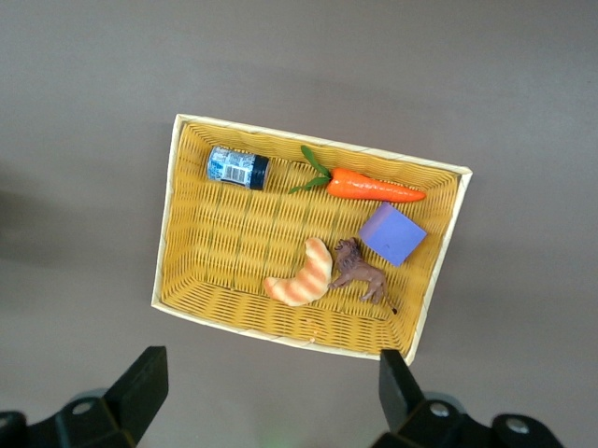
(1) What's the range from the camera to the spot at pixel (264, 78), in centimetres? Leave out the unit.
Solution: 46.2
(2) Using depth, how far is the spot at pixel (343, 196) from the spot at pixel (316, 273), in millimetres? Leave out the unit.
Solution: 103
